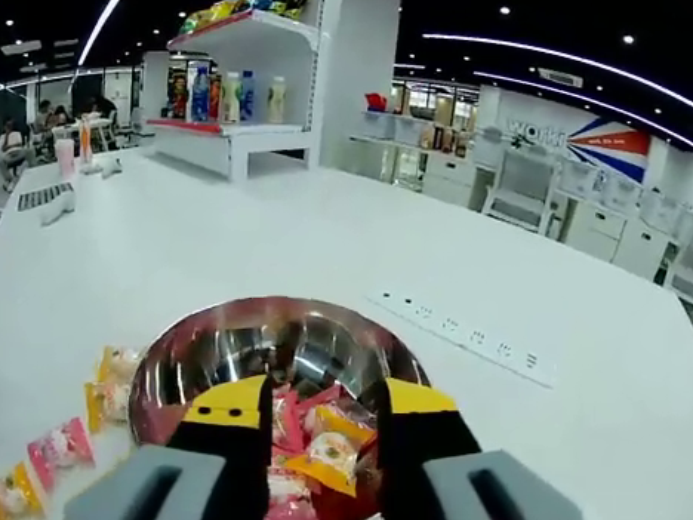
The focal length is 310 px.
Which has the larger depth value, the point at (523, 243) or the power strip at (462, 334)?
Answer:
point at (523, 243)
Checking: how far is the power strip at (462, 334) from the display shelf at (270, 34), in centimetres? Roughly is fine. Just the number.
Answer:
104
Is the bowl at (276, 356) farther from the camera than the point at (261, 92)? Write 1 for yes and 0 for no.
Answer:
0
Please report the distance between the lens and the display shelf at (270, 34). I need it in centimetres. Roughly is fine. Just the number.
Answer:
83
camera distance: the point at (336, 234) less than the point at (387, 15)? Write 1 for yes and 0 for no.
Answer:
1
Which is farther away in this picture, the point at (199, 36) or the point at (108, 221)?
Answer:
point at (199, 36)
What's the depth to the point at (172, 257), in centimetres? Roughly is fine. Just the number.
Answer:
46
